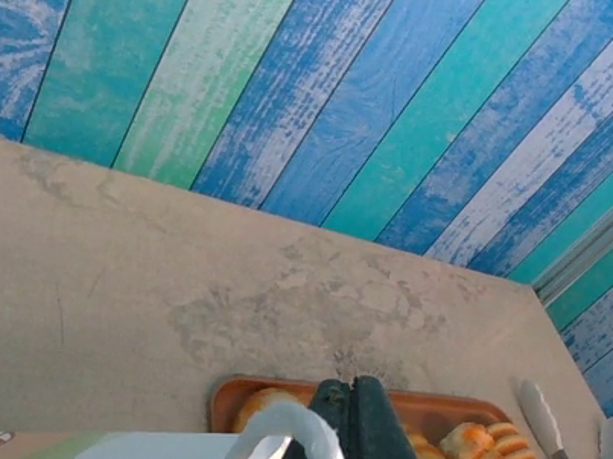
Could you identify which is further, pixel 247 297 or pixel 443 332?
pixel 443 332

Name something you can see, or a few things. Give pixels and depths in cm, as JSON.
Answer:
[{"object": "brown tray", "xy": [228, 395], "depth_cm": 52.5}]

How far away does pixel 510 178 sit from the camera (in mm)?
836

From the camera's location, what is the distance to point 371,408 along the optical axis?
0.081m

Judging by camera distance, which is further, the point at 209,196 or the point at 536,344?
the point at 536,344

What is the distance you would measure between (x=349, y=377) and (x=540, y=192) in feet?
1.462

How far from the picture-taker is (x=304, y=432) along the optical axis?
2.94 inches

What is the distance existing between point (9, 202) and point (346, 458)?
1.843 ft

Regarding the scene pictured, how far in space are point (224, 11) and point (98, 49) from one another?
129 mm

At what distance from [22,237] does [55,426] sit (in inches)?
7.11

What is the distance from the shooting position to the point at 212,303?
0.600 metres

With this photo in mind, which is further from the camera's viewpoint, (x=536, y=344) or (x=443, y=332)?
(x=536, y=344)

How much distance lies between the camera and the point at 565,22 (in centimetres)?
67.0

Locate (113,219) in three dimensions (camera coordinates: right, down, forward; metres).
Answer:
(-0.193, -0.010, 0.610)

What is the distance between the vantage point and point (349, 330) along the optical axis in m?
0.676

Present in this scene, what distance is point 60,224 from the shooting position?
1.874ft

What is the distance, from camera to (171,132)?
672 mm

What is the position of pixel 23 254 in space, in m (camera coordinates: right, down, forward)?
(-0.243, 0.021, 0.527)
